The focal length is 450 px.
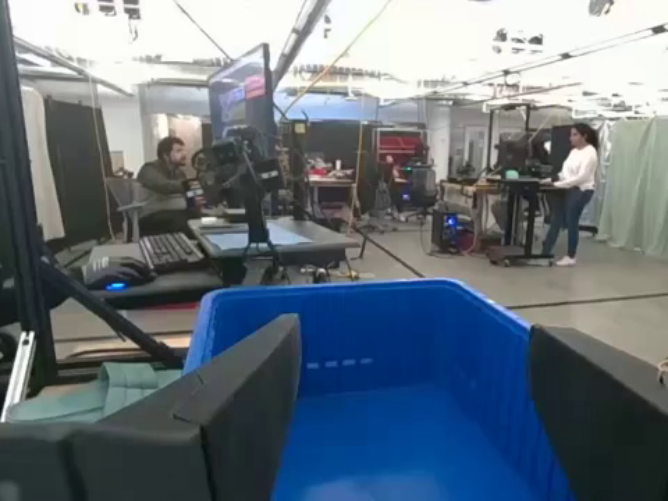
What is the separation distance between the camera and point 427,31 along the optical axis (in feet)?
16.981

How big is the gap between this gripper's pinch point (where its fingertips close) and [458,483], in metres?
0.579

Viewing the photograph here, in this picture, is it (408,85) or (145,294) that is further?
(408,85)

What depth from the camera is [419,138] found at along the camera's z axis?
5.851m

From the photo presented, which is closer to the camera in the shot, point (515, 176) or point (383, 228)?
point (515, 176)

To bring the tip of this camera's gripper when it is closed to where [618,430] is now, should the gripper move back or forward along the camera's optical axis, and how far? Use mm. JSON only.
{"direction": "back", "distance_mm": 41}

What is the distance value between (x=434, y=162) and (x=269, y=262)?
5164 mm

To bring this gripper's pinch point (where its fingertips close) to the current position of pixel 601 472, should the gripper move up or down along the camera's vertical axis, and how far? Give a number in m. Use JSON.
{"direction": "down", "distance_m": 0.019}

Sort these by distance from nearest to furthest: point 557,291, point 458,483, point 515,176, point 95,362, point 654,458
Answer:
point 654,458 → point 458,483 → point 95,362 → point 557,291 → point 515,176

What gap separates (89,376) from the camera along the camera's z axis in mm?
864

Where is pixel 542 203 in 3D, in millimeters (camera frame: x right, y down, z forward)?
(2360, -530, 4937)

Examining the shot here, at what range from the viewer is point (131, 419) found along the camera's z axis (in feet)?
0.203

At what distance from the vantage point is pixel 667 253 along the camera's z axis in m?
4.923

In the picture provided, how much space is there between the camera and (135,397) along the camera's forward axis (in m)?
0.705

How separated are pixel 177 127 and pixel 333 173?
6.097 feet

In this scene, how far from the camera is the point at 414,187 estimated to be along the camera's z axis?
6000 millimetres

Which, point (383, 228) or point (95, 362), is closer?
point (95, 362)

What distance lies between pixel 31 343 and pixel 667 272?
558.0cm

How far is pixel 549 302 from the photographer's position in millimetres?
3675

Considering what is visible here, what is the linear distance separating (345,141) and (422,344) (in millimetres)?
5130

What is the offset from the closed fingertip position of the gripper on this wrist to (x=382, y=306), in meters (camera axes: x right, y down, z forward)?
(0.067, 0.081, 0.687)

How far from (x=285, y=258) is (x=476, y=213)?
14.389ft

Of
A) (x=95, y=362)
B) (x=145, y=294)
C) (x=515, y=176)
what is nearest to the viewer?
(x=95, y=362)

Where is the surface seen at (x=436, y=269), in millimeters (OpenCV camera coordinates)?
(1074, 195, 4657)

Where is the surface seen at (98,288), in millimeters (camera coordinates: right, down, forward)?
(-597, 97, 1188)

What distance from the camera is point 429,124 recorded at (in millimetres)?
5848

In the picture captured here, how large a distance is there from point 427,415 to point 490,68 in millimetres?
5688
